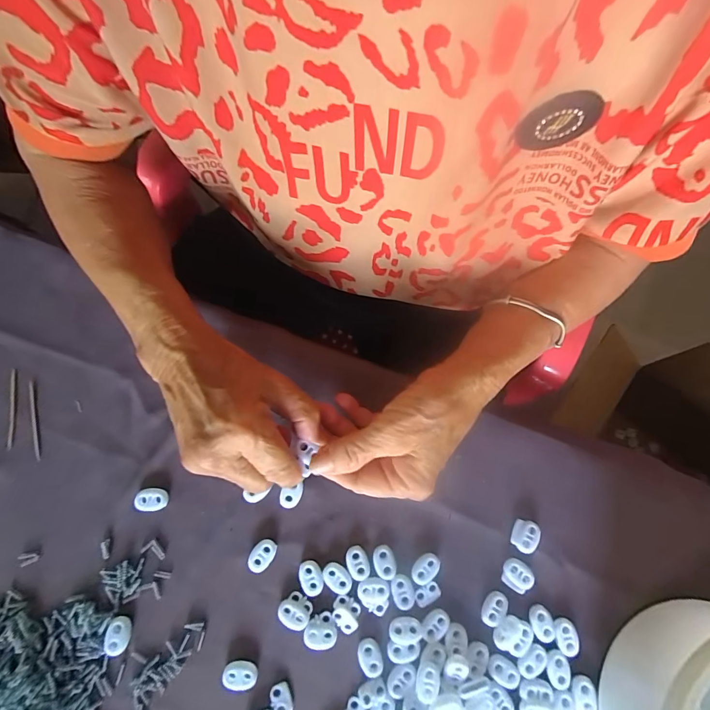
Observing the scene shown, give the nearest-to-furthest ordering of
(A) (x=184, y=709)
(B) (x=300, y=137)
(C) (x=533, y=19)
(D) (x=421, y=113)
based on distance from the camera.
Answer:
(C) (x=533, y=19) < (D) (x=421, y=113) < (B) (x=300, y=137) < (A) (x=184, y=709)

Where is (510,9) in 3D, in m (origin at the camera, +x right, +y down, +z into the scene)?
(0.059, -0.132, 0.145)

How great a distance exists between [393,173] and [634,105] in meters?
0.118

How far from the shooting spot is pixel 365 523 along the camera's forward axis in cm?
28.1

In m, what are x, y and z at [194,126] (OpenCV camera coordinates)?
(-0.107, -0.152, 0.251)

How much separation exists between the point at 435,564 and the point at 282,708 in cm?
13.6

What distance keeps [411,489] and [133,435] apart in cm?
21.2

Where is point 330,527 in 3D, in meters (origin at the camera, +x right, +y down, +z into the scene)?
(-0.018, 0.128, 0.280)

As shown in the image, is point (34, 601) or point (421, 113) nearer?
point (421, 113)

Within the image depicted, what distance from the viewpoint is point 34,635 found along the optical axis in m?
0.254

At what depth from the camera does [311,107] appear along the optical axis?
19.3 cm

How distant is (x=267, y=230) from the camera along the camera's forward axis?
0.973 feet

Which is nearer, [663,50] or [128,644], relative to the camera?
[663,50]

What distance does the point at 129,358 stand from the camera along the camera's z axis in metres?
0.308

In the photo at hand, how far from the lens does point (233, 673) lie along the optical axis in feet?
0.827

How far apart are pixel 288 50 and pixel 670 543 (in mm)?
397

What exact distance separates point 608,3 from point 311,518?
0.319 m

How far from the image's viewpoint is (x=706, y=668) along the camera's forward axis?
7.84 inches

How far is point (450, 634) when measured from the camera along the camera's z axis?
10.25 inches

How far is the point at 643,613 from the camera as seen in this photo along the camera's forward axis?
0.880ft

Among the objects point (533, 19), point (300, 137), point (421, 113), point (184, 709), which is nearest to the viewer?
point (533, 19)

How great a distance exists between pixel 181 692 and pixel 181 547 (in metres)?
0.088

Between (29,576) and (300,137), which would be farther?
(29,576)
